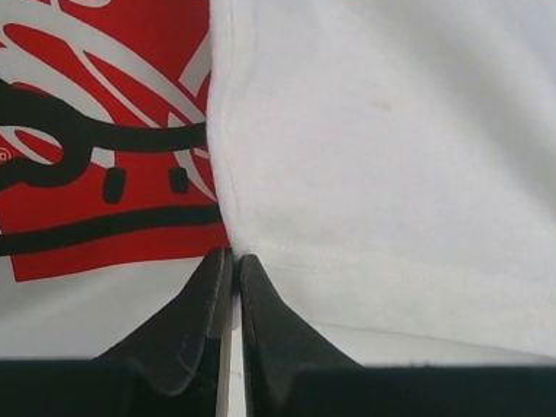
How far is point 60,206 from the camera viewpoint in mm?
163

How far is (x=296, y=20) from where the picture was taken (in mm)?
160

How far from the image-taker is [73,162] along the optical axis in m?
0.160

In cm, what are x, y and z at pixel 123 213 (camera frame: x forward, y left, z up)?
(17.3, 4.8, -0.2)

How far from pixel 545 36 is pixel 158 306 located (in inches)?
6.46

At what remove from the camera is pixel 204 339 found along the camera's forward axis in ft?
0.285

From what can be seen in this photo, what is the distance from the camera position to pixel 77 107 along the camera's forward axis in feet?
0.512

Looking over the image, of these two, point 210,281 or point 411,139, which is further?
point 411,139

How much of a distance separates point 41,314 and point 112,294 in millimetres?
22

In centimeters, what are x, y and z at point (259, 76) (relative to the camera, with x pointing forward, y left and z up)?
(15.8, 0.5, 3.7)

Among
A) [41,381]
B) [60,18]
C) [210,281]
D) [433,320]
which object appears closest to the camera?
[41,381]

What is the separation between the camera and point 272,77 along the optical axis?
160 millimetres

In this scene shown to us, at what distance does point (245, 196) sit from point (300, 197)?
1.7 centimetres

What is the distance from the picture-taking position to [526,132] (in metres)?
0.189

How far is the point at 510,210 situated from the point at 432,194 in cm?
3.2

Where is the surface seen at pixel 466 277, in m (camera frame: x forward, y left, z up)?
(0.194, -0.063, -0.023)

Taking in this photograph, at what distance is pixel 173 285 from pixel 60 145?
0.199ft

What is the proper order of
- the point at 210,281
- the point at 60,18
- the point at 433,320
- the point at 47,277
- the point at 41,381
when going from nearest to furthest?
the point at 41,381
the point at 210,281
the point at 60,18
the point at 47,277
the point at 433,320

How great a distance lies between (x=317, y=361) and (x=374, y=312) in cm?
10.9

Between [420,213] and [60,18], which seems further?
[420,213]

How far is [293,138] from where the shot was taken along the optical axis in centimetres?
16.4

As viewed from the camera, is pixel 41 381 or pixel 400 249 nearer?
pixel 41 381

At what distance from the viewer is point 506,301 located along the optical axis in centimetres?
20.2
